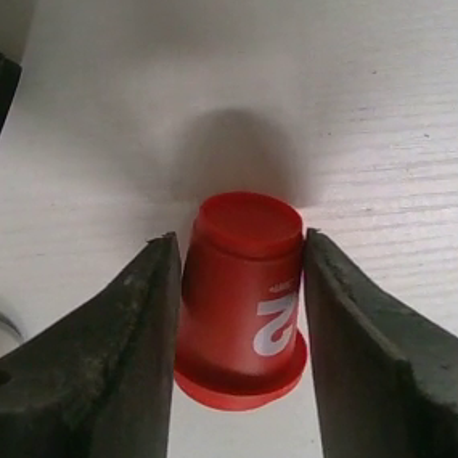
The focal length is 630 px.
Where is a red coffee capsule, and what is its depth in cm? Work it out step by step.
Pixel: (240, 359)
Opposite edges: (236, 411), (256, 193)
Size in the image = sqrt((256 - 236)^2 + (411 - 193)^2) = 219 px
True size: about 4.9 cm
Distance from the camera = focal length * true size / size in the image = 630 * 4.9 / 219 = 14.1 cm
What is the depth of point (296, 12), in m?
0.12
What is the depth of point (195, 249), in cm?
13.9
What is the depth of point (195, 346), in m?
0.14
